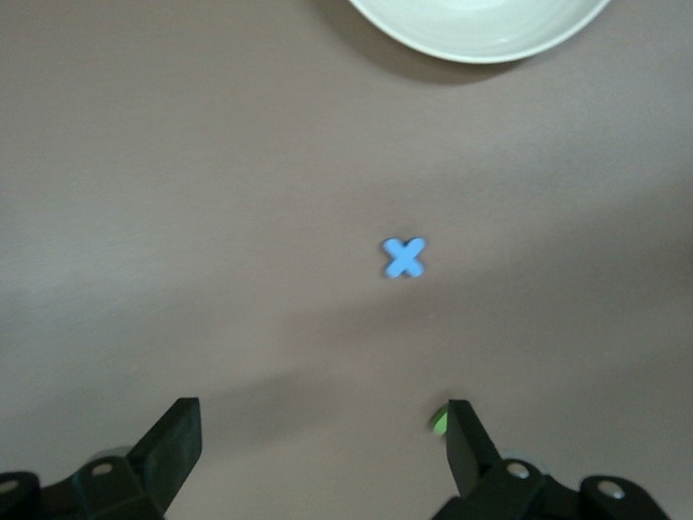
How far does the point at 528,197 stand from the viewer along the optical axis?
0.269 metres

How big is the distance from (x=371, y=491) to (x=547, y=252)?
0.197 meters

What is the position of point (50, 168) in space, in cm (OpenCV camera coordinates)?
(-17.6, -5.7, 24.4)

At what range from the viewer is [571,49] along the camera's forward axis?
0.262m

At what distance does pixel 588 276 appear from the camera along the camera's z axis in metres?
0.278

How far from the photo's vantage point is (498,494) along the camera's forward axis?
9.4 centimetres

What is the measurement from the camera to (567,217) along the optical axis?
0.894 feet

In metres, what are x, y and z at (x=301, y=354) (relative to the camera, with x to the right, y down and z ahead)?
(-0.031, 0.057, 0.267)

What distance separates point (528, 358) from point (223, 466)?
0.700ft

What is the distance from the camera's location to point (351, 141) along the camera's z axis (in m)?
0.257

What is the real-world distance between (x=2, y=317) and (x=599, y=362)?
1.254 ft

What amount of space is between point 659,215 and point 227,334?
0.964 ft

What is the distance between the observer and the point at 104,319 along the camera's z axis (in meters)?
0.255

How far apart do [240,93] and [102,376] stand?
193 millimetres

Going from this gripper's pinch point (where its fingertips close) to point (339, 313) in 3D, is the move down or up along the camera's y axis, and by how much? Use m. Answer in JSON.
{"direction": "up", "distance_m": 0.031}

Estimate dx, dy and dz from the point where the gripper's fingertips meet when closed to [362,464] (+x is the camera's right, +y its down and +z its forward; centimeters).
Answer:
(1.9, 7.0, 11.4)

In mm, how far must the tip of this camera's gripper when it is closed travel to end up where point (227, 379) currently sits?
121

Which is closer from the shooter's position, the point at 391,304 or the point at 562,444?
the point at 391,304

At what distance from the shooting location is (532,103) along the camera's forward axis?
0.263 metres

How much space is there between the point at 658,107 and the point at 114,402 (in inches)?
15.59

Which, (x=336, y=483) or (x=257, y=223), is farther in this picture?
(x=336, y=483)

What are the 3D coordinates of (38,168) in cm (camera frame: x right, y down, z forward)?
(-18.3, -5.6, 24.4)

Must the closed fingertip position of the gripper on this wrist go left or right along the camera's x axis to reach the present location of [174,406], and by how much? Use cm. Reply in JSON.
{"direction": "left", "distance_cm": 4.8}

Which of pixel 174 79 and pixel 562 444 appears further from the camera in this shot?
pixel 562 444

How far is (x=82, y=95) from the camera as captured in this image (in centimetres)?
24.2
